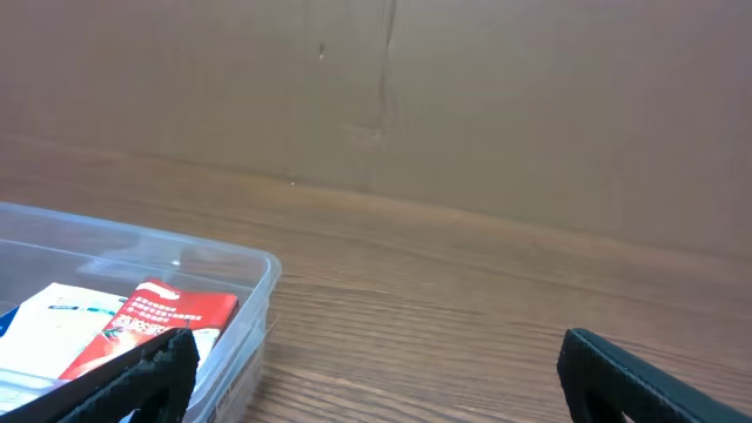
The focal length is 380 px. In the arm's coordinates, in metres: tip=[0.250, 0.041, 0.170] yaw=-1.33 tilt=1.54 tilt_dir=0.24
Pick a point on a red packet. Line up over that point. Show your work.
Red packet: at (160, 309)
Going straight down, the gripper lands: below the image
Gap right in the image ~ -0.132 m
Gap up in the image ~ 0.128 m
Image right, in the arm's axes = (cos(yaw), sin(yaw)) = (cos(-1.33), sin(-1.33)) = (0.238, -0.971)
Image up, in the arm's axes = (-sin(yaw), cos(yaw)) = (0.971, 0.238)
Move = gap right * image right + gap up * image up = -0.132 * (0.238, -0.971) + 0.128 * (0.971, 0.238) = (0.093, 0.159) m
Target = tip + move = (0.250, 0.041) + (0.093, 0.159) = (0.343, 0.200) m
Distance to move = sqrt(0.093**2 + 0.159**2) = 0.184 m
Already lined up (within 0.02 m)? 0.184 >= 0.02, so no
